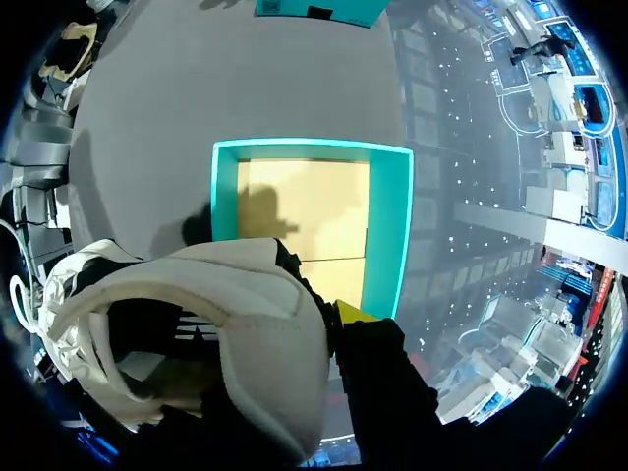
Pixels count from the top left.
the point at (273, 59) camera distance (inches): 13.0
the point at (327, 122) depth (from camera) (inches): 15.2
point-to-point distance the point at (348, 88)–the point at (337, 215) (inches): 11.5
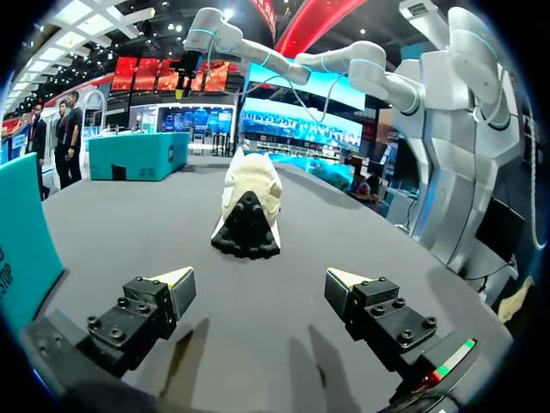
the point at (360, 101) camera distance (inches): 94.9
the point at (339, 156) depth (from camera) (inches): 109.1
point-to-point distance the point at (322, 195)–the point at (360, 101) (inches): 114.3
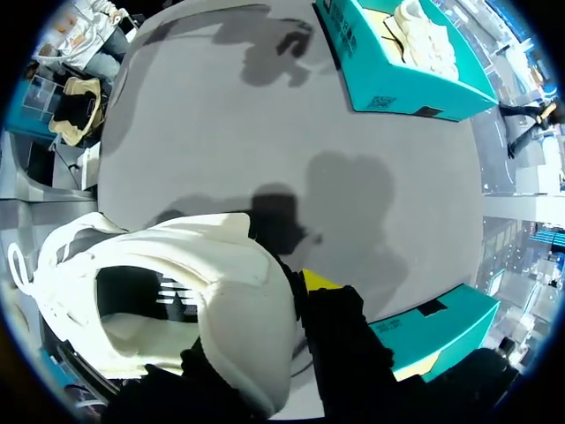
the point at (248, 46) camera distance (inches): 11.0
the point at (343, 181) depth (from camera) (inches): 11.1
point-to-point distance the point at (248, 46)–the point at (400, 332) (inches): 24.6
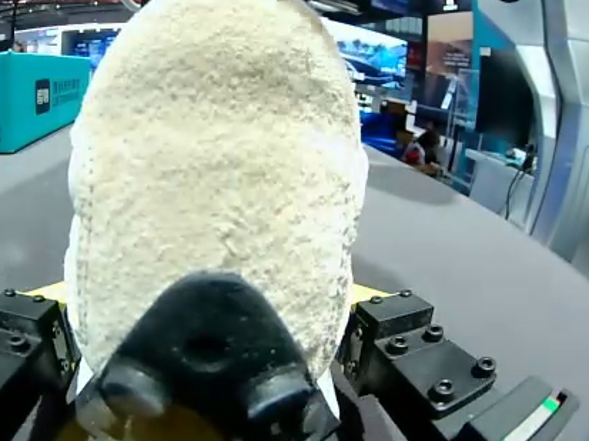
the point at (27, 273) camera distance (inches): 4.5
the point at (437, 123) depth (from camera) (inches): 130.1
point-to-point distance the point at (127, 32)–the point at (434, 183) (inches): 17.1
